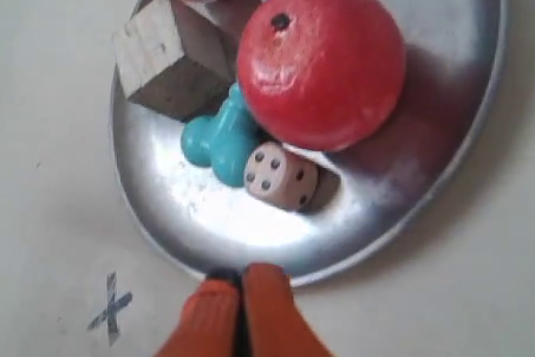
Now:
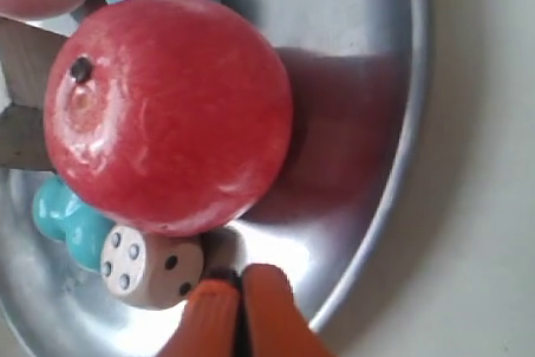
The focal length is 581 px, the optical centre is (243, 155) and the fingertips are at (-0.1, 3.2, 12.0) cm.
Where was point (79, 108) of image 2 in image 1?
[275, 47]
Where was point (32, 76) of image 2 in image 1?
[194, 40]
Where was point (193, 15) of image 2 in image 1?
out of view
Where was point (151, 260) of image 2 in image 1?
[289, 169]
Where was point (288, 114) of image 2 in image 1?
[401, 80]
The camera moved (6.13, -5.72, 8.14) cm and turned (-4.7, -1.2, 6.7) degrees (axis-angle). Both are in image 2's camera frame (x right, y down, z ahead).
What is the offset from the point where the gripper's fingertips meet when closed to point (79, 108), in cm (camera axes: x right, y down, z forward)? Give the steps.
Same point in image 1: (275, 47)
Lens distortion: small
With the camera's turn undone = (275, 47) rotated by (4.7, 1.2, -6.7) degrees = (272, -7)
Disparity in x = 272 − 79 = 193 px
Pixels from centre = 272 − 243 = 29 px
Depth = (focal length × move right − pixels from centre × move ahead) / disparity = (581 × 6.13 − 29 × 8.14) / 193 = (3561.53 − 236.06) / 193 = 3325.47 / 193 = 17.2 cm
Right of the camera = (x − centre x) × depth / focal length = (79 − 243) × 17.2 / 581 = -4.9 cm
Down from the camera = (y − centre y) × depth / focal length = (108 − 155) × 17.2 / 581 = -1.4 cm
Offset = (right, down, depth) − fingertips = (-4.9, -1.4, 17.2) − (-0.1, 3.2, 12.0) = (-4.8, -4.6, 5.2) cm
Would the fingertips close on that exact spot? no
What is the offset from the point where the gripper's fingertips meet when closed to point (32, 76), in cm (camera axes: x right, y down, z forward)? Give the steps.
Same point in image 1: (194, 40)
Lens distortion: small
With the camera's turn undone = (194, 40) rotated by (4.7, 1.2, -6.7) degrees = (189, -4)
Disparity in x = 189 − 32 = 157 px
Pixels from centre = 189 − 243 = -54 px
Depth = (focal length × move right − pixels from centre × move ahead) / disparity = (581 × 6.13 − (-54) × 8.14) / 157 = (3561.53 − (-439.56)) / 157 = 4001.09 / 157 = 25.5 cm
Right of the camera = (x − centre x) × depth / focal length = (32 − 243) × 25.5 / 581 = -9.3 cm
Down from the camera = (y − centre y) × depth / focal length = (76 − 155) × 25.5 / 581 = -3.5 cm
Offset = (right, down, depth) − fingertips = (-9.3, -3.5, 25.5) − (-0.1, 3.2, 12.0) = (-9.2, -6.7, 13.5) cm
Would the fingertips close on that exact spot? no
